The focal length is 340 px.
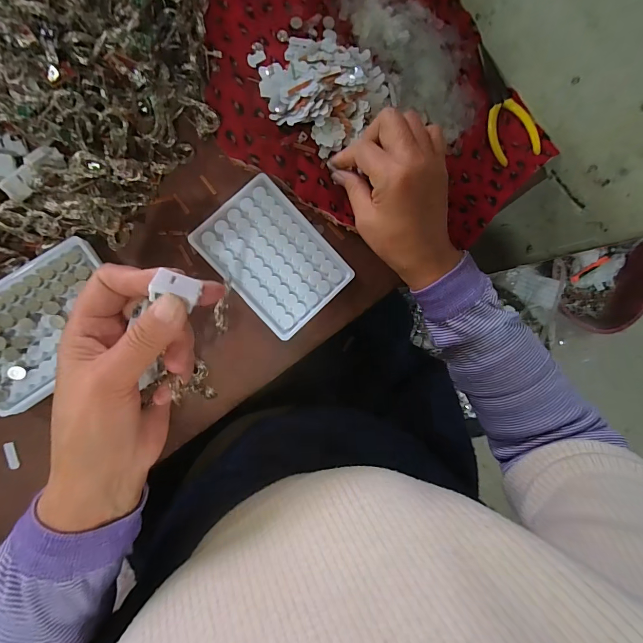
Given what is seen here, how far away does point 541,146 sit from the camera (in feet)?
1.17

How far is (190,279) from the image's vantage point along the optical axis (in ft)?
0.69

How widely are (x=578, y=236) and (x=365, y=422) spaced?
335mm

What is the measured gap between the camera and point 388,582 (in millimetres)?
193

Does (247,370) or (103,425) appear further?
(247,370)

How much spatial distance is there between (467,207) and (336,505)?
30.2cm

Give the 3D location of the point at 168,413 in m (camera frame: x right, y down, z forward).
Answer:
(-0.111, 0.066, 0.249)

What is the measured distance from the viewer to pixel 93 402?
19.0 centimetres

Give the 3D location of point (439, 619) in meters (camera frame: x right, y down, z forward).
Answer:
(0.060, 0.150, 0.174)

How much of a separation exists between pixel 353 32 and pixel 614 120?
0.25 m

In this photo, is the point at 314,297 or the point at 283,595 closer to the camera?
the point at 283,595

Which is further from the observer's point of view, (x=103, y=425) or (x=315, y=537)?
(x=315, y=537)

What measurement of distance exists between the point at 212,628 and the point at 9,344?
0.854 feet

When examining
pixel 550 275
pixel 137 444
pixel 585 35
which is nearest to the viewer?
pixel 137 444

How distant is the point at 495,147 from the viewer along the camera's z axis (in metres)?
0.36

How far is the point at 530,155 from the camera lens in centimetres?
35.9

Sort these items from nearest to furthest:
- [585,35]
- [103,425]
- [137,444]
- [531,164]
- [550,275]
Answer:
[103,425], [137,444], [585,35], [531,164], [550,275]

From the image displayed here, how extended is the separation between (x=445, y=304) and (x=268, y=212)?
7.20 inches

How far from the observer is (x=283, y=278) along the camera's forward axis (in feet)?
1.07

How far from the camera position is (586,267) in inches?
45.21

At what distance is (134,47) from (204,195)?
11.7 cm

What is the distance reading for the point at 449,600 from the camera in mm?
179

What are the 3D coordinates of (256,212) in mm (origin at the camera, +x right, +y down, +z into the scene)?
(-61, -103, 325)
